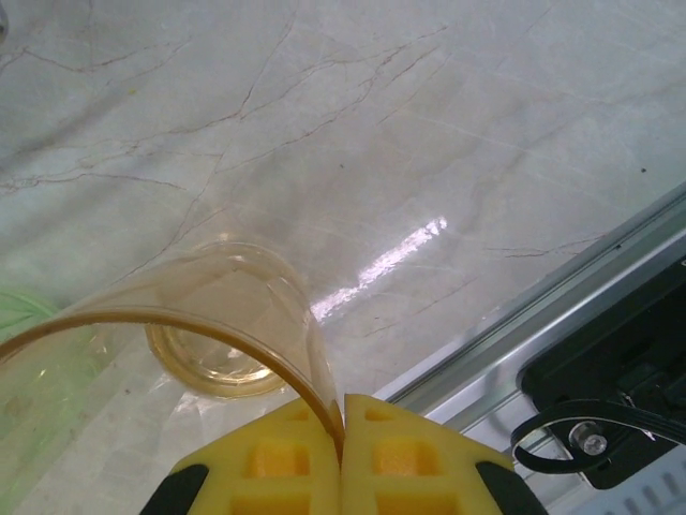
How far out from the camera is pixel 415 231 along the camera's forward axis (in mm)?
149

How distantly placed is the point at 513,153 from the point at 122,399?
0.543 feet

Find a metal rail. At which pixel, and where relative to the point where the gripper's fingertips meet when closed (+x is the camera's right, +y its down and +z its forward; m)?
(557,312), offset (0.087, -0.014, 0.074)

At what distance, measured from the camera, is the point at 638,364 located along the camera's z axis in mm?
166

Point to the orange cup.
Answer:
[230, 322]

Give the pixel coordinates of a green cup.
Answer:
(24, 322)

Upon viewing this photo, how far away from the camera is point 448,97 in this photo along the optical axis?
138 millimetres

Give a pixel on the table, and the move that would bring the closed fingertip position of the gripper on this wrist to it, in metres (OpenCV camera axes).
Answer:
(449, 140), offset (0.037, -0.075, 0.049)

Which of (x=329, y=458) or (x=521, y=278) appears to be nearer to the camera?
(x=329, y=458)

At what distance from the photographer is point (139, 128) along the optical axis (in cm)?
13.0

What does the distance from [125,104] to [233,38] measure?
0.127 ft

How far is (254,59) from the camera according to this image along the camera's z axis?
129mm

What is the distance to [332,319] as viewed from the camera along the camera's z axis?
0.506 ft

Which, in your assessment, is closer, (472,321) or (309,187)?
(309,187)

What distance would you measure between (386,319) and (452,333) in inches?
1.07

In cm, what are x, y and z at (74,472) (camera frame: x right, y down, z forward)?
(-10.0, 8.1, 15.9)

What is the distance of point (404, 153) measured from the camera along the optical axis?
0.464 ft

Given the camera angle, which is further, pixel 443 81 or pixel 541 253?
pixel 541 253

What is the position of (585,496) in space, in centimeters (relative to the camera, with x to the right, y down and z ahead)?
(11.5, 10.9, 19.2)

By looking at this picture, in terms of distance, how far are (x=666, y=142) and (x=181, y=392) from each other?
19.9 centimetres

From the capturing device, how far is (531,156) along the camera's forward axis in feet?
0.48
